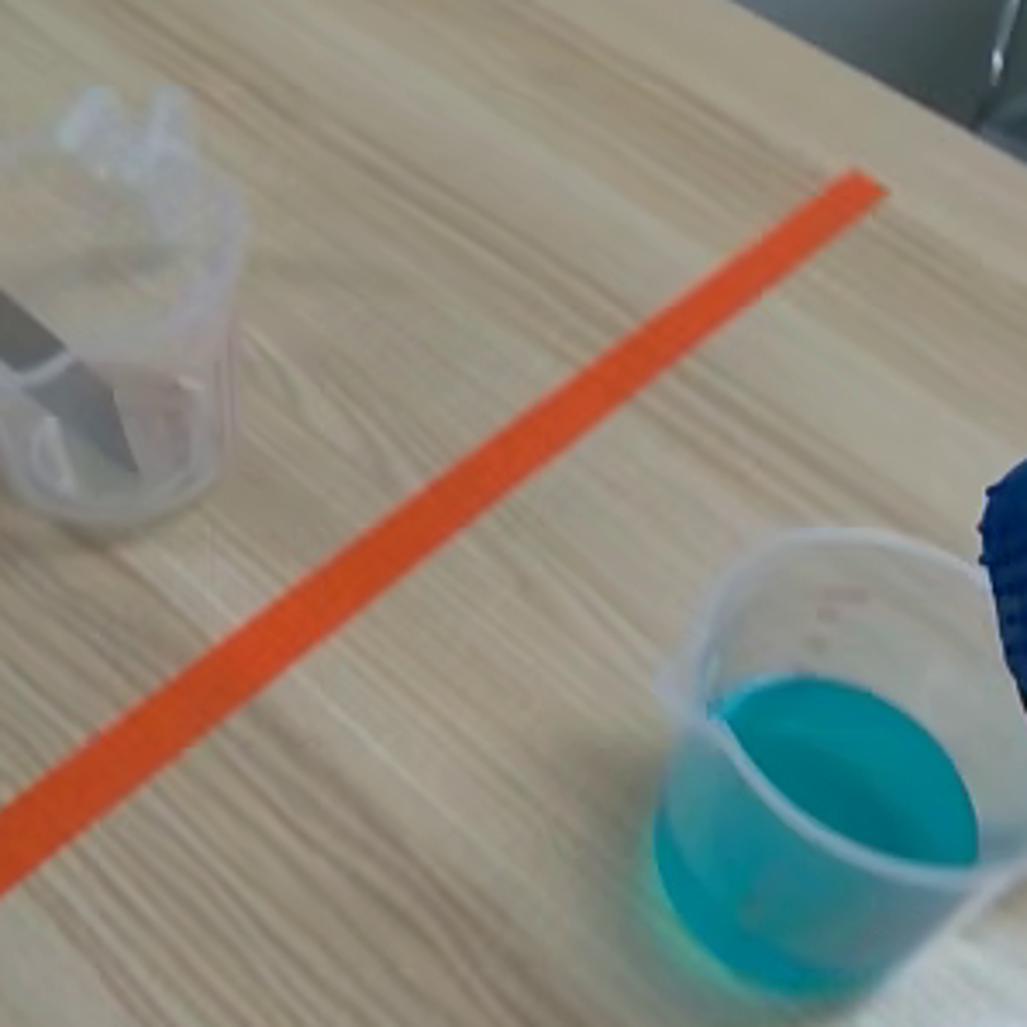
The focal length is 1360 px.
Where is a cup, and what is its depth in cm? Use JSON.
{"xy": [859, 780], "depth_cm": 34.4}
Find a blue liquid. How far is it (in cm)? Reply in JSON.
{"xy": [773, 904], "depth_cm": 30.4}
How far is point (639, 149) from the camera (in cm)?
55.3
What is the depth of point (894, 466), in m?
0.458
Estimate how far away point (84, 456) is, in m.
0.371
